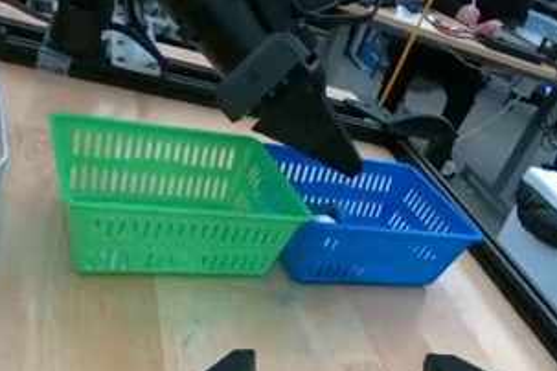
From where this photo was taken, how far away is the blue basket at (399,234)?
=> approximately 0.412 meters
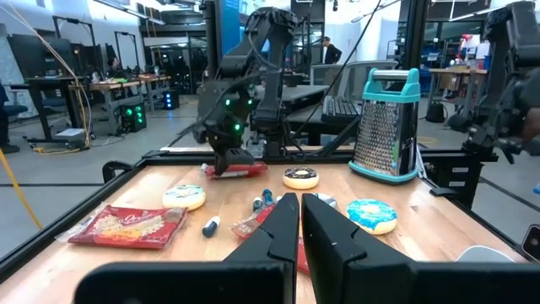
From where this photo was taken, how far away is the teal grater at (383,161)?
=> approximately 0.633 meters
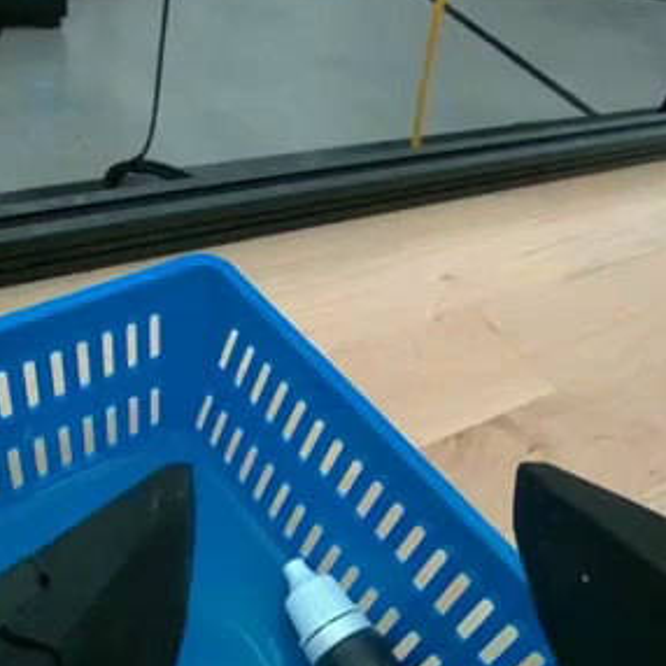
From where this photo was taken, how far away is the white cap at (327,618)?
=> approximately 0.180 meters
